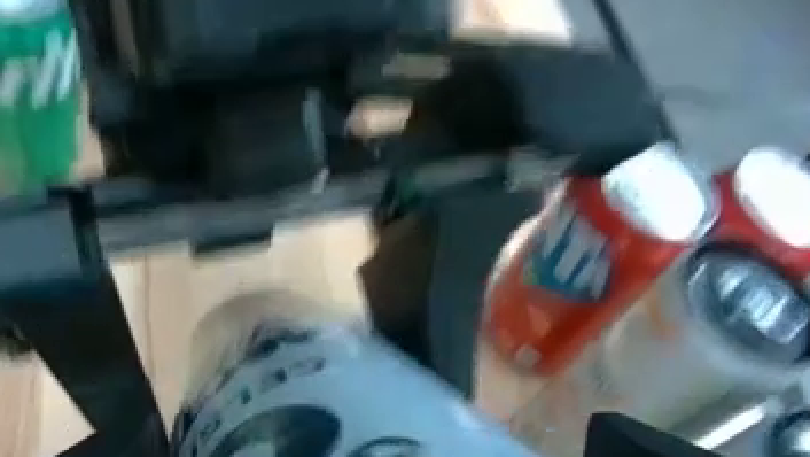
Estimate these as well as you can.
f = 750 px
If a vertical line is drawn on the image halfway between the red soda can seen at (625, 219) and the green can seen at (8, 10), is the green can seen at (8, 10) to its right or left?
left
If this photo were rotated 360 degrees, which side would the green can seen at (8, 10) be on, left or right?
left
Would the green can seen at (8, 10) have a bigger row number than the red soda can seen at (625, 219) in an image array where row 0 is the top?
no
